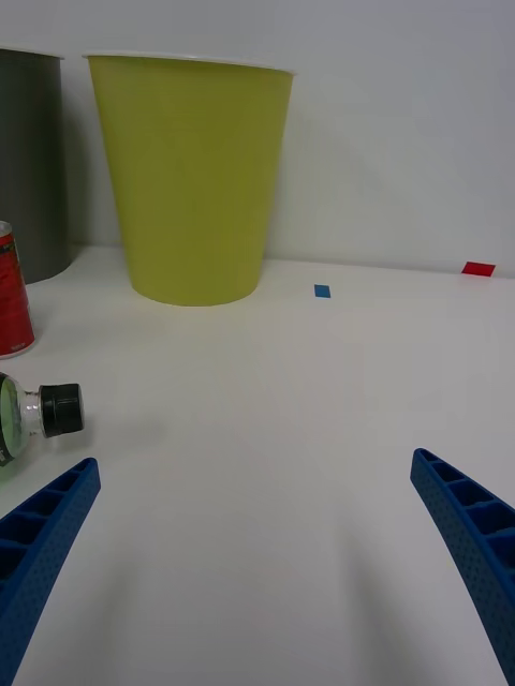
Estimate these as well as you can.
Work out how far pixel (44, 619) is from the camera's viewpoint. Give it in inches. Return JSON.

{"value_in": 7.5}

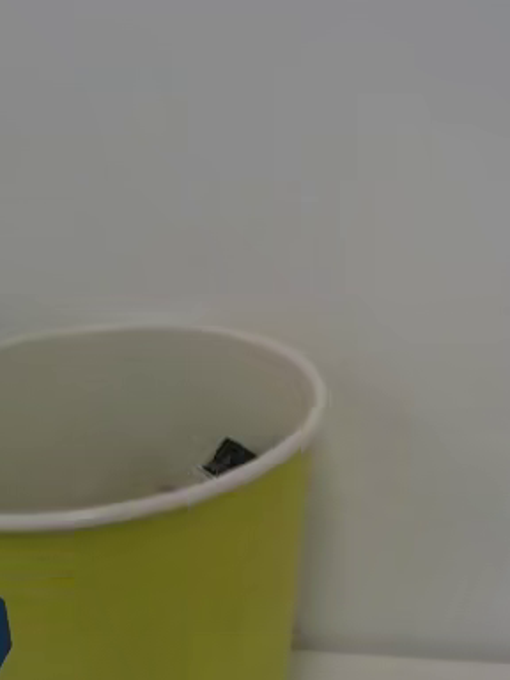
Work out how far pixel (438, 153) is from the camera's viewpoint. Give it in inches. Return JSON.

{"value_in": 13.3}

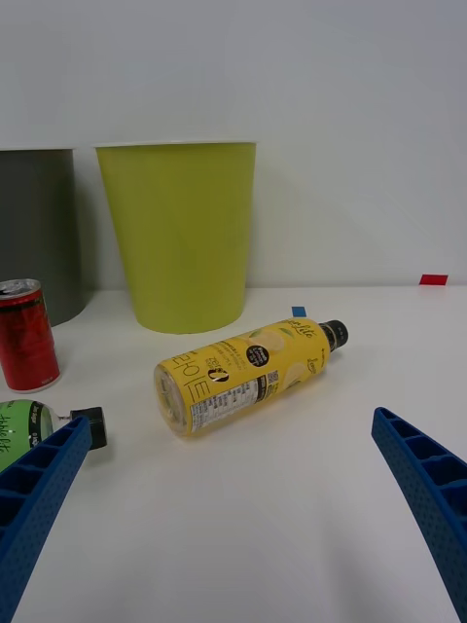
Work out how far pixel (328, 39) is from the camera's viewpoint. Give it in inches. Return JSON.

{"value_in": 19.6}

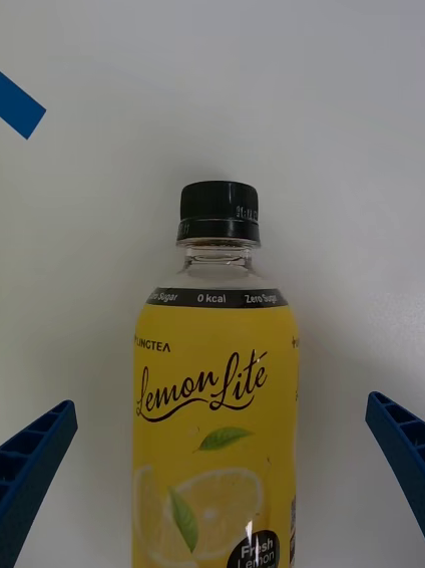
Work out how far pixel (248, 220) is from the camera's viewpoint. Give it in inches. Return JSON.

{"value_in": 5.7}

